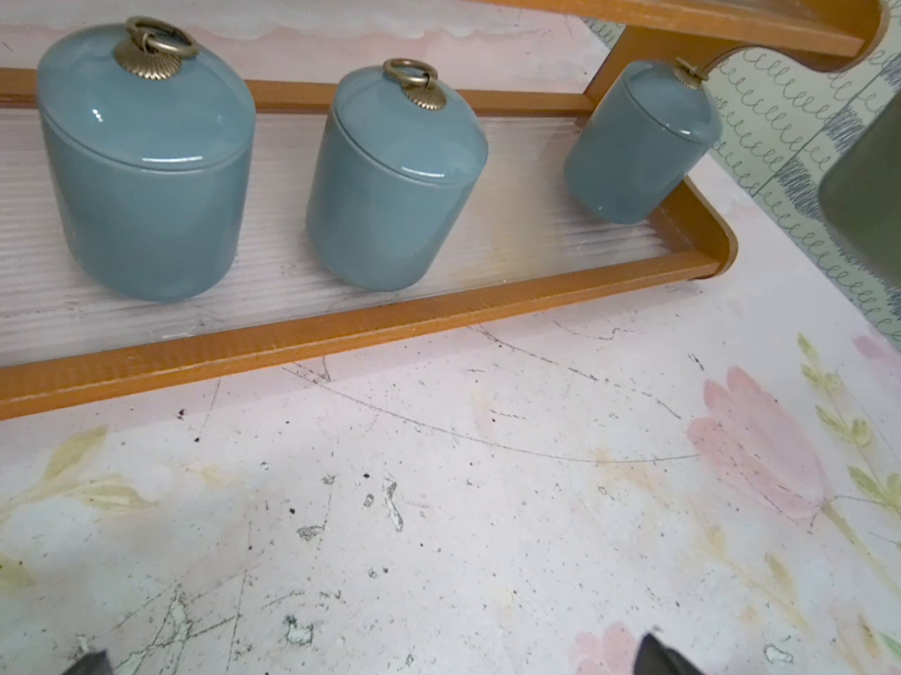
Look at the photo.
(1) Set the gripper width for the sage green tea canister at pixel [146, 109]: how wide is it?
Solution: 7.3 cm
